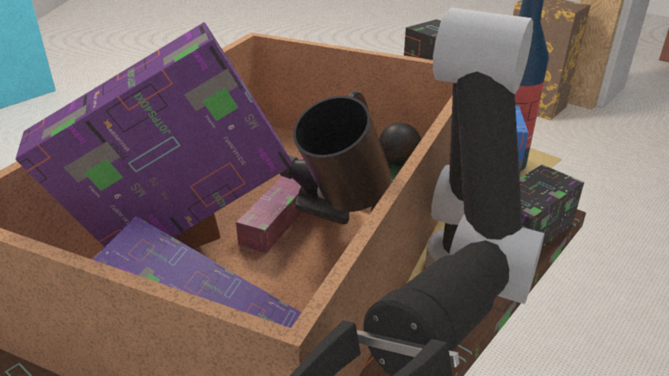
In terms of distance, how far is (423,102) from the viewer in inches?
36.80

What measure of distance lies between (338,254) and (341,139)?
157 mm

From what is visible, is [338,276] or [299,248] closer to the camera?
[338,276]

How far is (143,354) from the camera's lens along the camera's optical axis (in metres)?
0.517

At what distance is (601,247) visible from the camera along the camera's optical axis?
210.9 centimetres

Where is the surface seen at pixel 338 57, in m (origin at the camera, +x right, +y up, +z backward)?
(0.007, 0.212, -0.958)

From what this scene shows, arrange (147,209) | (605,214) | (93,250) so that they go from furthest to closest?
(605,214)
(93,250)
(147,209)

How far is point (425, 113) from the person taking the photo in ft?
3.093

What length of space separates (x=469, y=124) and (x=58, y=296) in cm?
40.2

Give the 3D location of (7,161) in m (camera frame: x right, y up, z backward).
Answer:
(-1.448, 0.117, -2.603)

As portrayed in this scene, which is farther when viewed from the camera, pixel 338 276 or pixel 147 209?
pixel 147 209

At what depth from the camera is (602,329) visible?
5.817 feet

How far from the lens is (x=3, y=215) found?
24.60 inches

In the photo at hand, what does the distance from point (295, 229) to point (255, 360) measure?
0.374 m

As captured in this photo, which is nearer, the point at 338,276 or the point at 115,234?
the point at 338,276

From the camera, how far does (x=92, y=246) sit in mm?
759

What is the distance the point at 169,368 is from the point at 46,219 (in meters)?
0.282

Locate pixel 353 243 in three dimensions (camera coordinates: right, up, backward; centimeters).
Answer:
(1.7, -4.9, -52.1)

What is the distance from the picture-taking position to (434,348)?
1.297 ft

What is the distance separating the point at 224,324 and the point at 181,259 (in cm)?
14.2

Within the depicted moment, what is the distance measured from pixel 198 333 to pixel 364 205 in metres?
0.279

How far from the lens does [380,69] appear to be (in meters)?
0.938

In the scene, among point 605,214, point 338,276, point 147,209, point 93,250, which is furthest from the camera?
point 605,214
